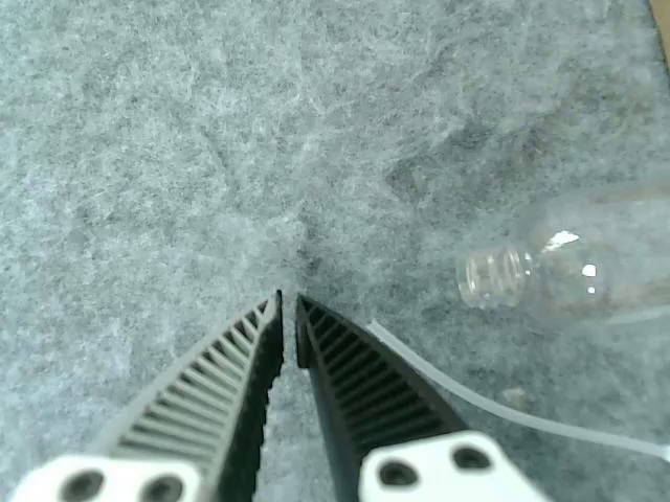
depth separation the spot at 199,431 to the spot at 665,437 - 0.07 meters
